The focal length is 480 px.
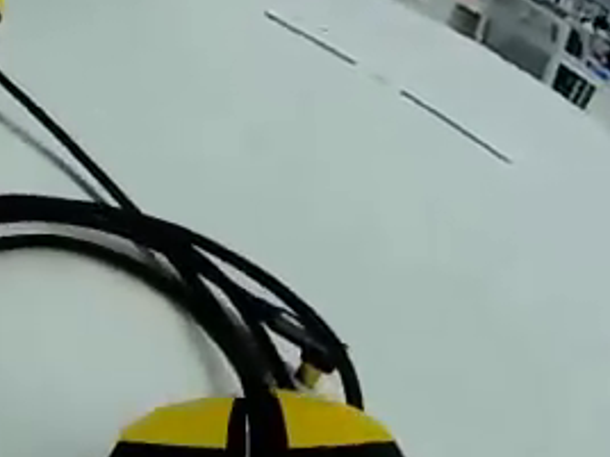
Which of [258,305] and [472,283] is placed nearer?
[258,305]

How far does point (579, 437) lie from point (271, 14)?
1.572 ft

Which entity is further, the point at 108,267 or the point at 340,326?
the point at 340,326

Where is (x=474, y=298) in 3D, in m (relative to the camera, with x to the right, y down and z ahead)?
(0.081, 0.034, 0.219)

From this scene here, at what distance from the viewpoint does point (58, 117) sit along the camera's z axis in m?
0.21

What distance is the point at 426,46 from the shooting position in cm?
66.0

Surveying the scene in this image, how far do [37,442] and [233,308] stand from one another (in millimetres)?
83

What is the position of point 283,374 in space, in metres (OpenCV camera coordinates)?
(-0.006, 0.046, 0.146)

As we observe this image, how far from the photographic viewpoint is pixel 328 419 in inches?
3.83

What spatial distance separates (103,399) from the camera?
0.390 ft

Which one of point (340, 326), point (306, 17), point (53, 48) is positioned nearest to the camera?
point (340, 326)

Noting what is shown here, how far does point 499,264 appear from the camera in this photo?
0.825 feet

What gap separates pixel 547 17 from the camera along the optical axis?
5.558 feet

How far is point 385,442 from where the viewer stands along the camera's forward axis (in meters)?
0.09

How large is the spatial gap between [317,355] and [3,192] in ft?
0.43

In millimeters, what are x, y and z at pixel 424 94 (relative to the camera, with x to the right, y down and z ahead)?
(119, -129, 450)

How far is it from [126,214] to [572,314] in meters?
0.24

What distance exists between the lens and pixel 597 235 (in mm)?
350

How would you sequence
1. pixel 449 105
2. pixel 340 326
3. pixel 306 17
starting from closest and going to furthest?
pixel 340 326 < pixel 449 105 < pixel 306 17

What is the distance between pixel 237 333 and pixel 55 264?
2.57 inches

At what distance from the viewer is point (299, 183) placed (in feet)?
0.79

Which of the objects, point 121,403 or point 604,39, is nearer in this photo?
point 121,403

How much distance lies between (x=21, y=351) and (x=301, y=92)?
0.27m
